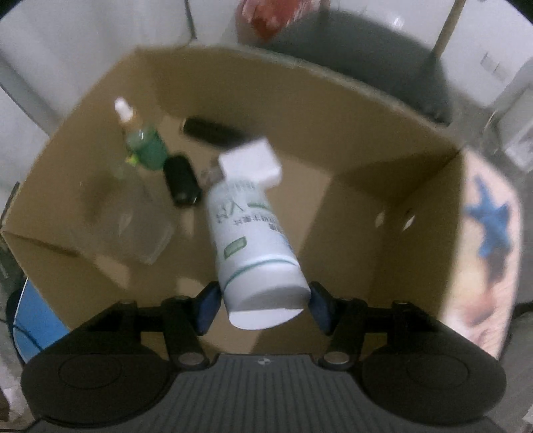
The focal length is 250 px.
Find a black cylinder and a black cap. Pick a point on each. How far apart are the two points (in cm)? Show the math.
Black cylinder: at (213, 130), depth ≈ 25.2 cm
Black cap: at (182, 180), depth ≈ 23.0 cm
Gap in the image plane ≈ 6.6 cm
Depth gap = 25.2 − 23.0 = 2.2 cm
Distance = √(gap in the image plane² + depth gap²) = √(6.6² + 2.2²) = 7.0 cm
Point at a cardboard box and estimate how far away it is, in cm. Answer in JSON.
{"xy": [393, 167], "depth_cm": 19.7}
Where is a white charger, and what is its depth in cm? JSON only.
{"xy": [253, 163], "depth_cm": 22.3}
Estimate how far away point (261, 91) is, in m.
0.20
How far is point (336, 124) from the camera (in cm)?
19.3
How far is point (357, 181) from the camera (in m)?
0.23
